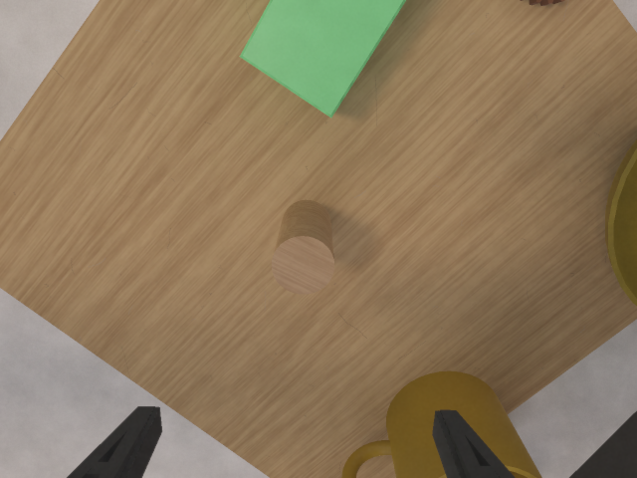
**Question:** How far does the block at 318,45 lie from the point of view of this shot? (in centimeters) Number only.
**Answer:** 21.1

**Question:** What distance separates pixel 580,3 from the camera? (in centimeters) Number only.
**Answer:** 24.7

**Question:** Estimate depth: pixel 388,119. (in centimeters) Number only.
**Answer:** 26.7

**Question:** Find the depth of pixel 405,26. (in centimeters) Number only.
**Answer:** 25.0

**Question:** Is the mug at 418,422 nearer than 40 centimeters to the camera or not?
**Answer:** Yes

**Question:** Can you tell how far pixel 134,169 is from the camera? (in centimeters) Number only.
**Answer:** 27.8

